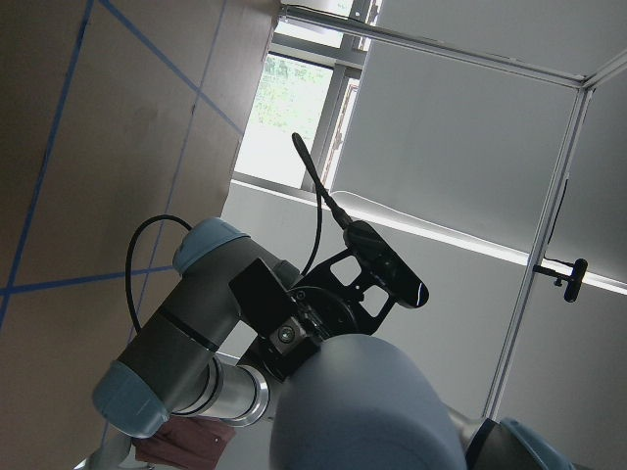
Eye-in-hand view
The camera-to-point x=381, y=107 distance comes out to 2.457 m.
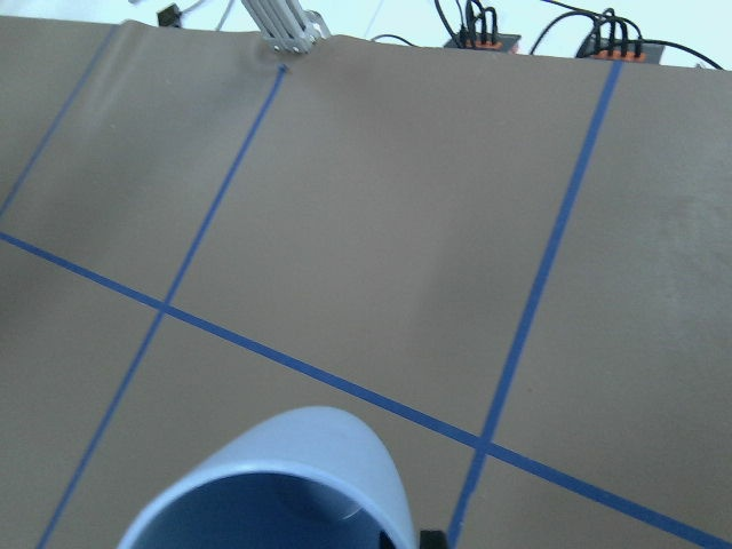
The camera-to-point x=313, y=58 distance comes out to 0.652 m.
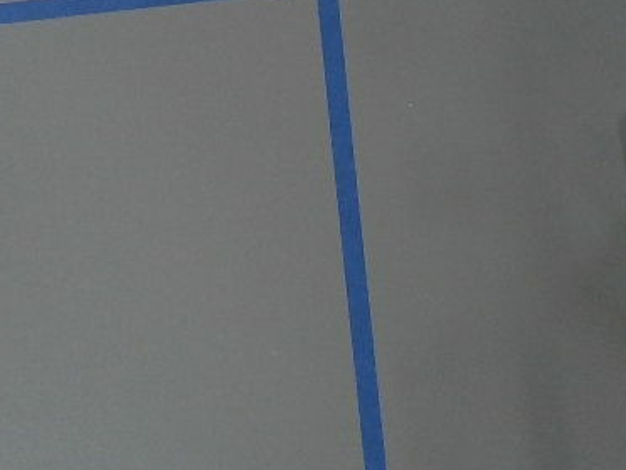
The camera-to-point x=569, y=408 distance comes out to 0.381 m.
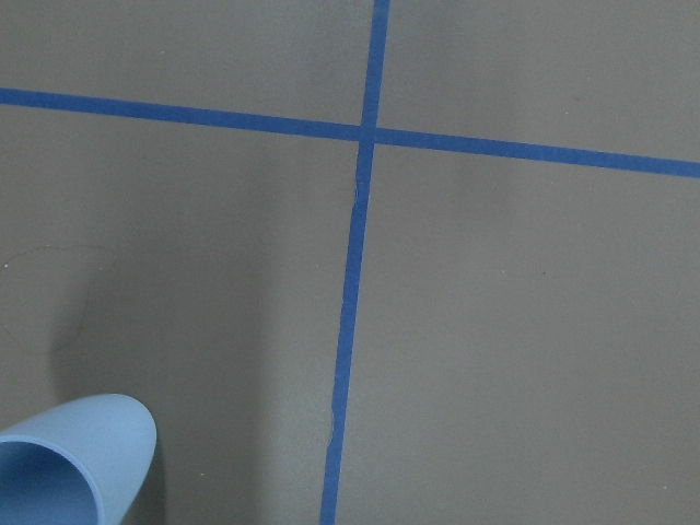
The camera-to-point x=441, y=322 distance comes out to 0.334 m.
